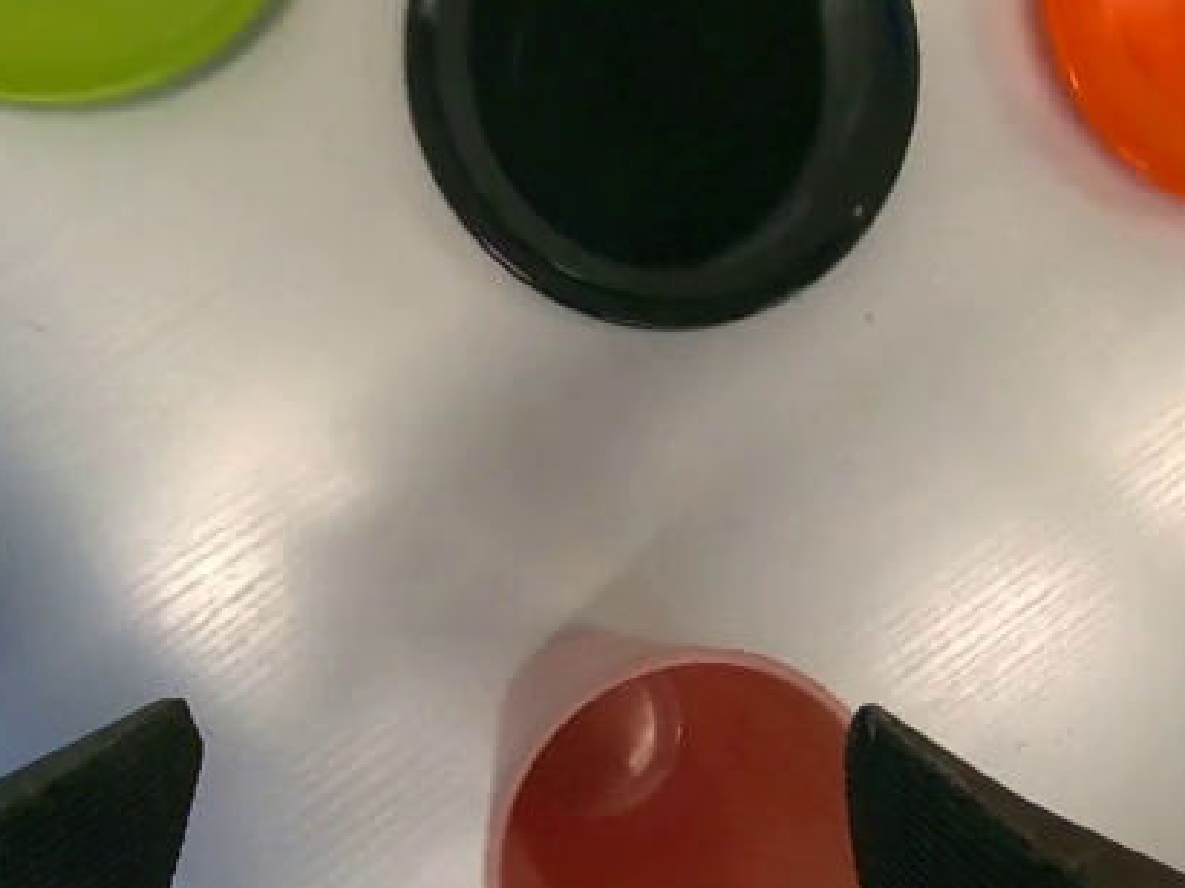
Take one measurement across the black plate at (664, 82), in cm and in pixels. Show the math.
Real span ≈ 14.7 cm
Edges: (413, 109), (915, 109)
Span in pixels = 915 − 413 = 502 px
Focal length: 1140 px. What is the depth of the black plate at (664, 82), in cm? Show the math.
Distance from the camera = focal length × real span / span in pixels = 1140 × 14.7 / 502 = 33.4 cm
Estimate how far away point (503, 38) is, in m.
0.32
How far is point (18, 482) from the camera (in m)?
0.32
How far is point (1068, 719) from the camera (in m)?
0.38
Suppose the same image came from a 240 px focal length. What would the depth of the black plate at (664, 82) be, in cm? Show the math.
Distance from the camera = focal length × real span / span in pixels = 240 × 14.7 / 502 = 7.0 cm
